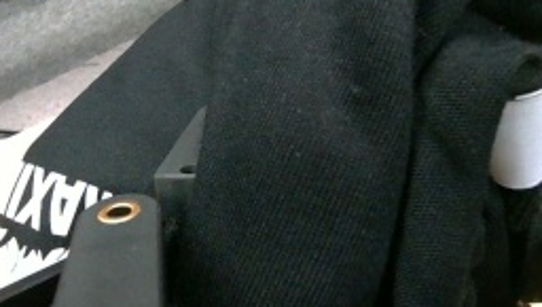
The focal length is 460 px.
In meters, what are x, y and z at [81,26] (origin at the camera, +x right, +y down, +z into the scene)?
(-0.589, -0.400, 1.484)

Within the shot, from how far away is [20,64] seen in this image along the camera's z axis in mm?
1427

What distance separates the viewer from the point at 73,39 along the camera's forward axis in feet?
4.77

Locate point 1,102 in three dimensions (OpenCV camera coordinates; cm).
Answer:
(-74.6, -14.4, 135.1)

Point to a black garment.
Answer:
(346, 119)

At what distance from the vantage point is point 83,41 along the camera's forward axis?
1444mm

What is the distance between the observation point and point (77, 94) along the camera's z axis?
52.11 inches

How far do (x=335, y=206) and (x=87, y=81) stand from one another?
139.4 centimetres

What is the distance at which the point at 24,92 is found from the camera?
136.1cm

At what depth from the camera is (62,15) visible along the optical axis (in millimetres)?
1530

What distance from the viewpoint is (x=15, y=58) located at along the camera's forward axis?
144.6cm

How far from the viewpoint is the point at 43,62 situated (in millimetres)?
1415
